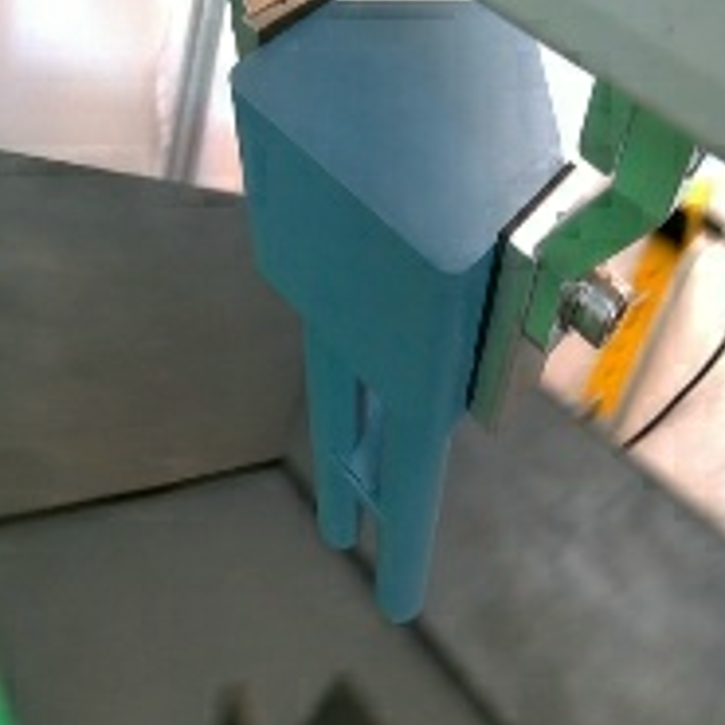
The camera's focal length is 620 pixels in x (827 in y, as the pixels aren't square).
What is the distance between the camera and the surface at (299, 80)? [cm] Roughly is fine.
Approx. 19 cm.

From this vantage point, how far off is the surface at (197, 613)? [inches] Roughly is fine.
Approx. 17 in.

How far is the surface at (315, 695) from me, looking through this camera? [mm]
Approx. 418 mm.

